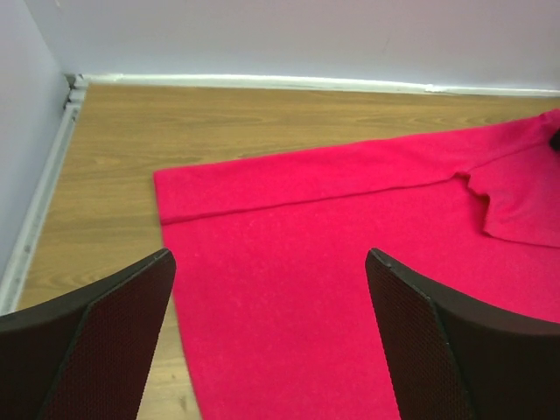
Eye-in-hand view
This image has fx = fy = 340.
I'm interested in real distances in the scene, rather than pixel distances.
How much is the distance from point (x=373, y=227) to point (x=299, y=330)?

6.3 inches.

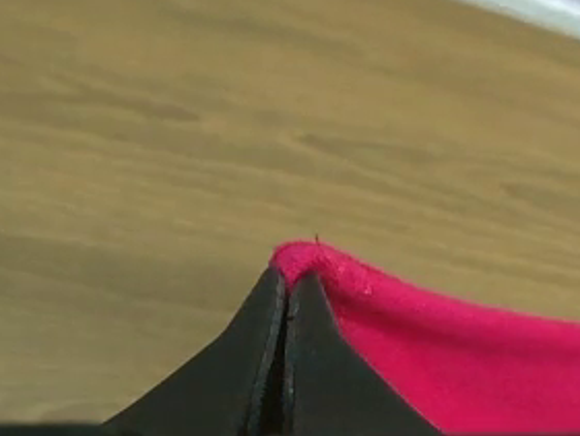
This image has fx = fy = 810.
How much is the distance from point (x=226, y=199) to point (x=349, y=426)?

12.7 inches.

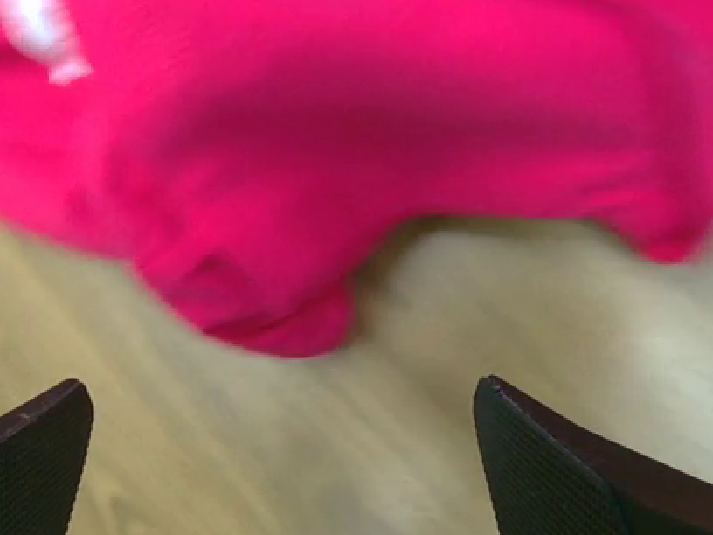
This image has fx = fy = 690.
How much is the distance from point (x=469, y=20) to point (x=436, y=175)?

1.7 inches.

